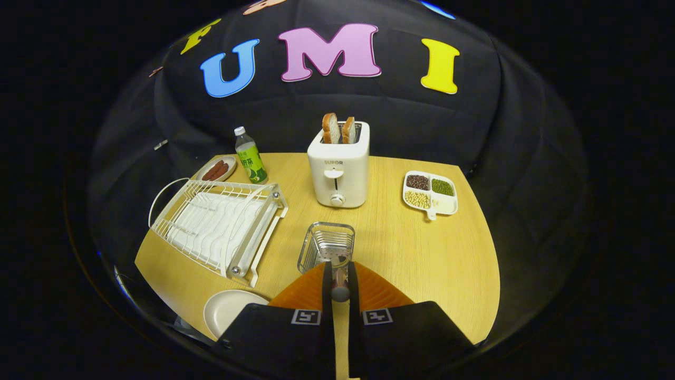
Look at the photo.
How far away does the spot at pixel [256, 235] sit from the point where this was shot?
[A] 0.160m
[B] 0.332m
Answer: B
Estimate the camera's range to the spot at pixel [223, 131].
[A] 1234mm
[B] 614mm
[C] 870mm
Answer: B
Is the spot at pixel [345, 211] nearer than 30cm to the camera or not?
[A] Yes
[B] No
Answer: B
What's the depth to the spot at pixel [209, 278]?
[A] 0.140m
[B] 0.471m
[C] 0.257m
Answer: C
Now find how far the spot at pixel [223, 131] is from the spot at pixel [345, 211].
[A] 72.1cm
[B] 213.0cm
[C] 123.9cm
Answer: A
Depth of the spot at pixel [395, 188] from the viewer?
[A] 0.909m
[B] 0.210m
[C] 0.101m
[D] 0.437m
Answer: D
